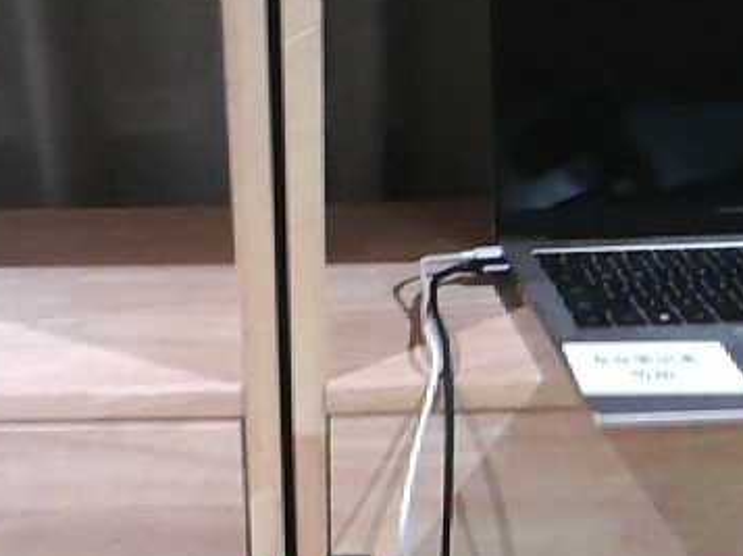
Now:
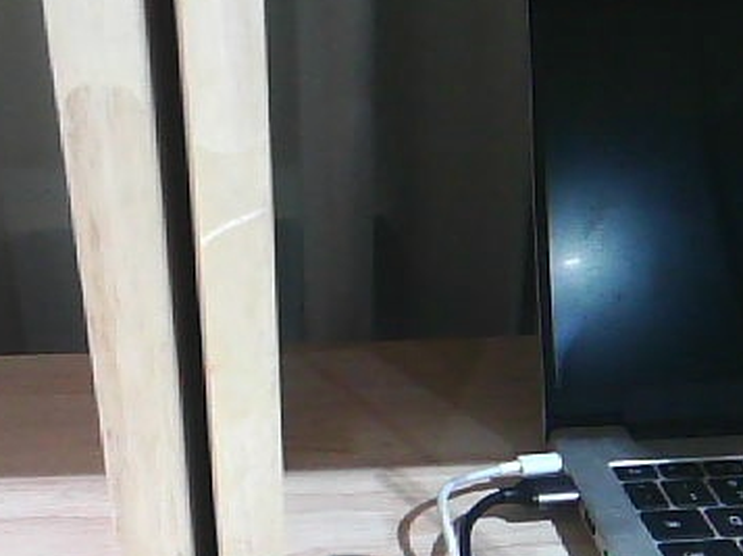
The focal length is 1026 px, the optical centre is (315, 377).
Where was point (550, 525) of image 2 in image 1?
[490, 287]
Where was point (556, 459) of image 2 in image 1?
[498, 249]
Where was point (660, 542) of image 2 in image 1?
[556, 285]
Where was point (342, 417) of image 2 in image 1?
[358, 239]
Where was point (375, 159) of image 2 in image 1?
[386, 73]
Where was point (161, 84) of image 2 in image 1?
out of view
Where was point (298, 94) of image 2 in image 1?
[330, 24]
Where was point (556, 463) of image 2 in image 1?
[498, 251]
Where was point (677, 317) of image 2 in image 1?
[583, 162]
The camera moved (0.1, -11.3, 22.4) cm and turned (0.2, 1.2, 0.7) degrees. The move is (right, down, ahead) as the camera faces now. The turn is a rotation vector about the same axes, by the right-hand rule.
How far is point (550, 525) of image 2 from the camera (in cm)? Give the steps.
Match in image 1: (490, 287)
Lens distortion: small
With the camera's turn undone = (490, 287) rotated by (-0.2, -1.2, -0.7) degrees = (467, 289)
Parallax in y = 289 - 525 = -236 px
Pixels from centre = 289 - 377 = -88 px
Depth = (focal length · move down - pixels from centre · move ahead) / parallax = (1026 · (-11.3) - (-88) · 22.4) / (-236) = (-11593.8 - (-1971.2)) / (-236) = -9622.6 / (-236) = 40.8 cm
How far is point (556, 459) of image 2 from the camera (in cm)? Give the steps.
Match in image 1: (498, 249)
Lens distortion: small
With the camera's turn undone = (498, 249) rotated by (-0.2, -1.2, -0.7) degrees = (474, 251)
Parallax in y = 251 - 459 = -208 px
Pixels from centre = 251 - 377 = -126 px
Depth = (focal length · move down - pixels from centre · move ahead) / parallax = (1026 · (-11.3) - (-126) · 22.4) / (-208) = (-11593.8 - (-2822.4)) / (-208) = -8771.4 / (-208) = 42.2 cm
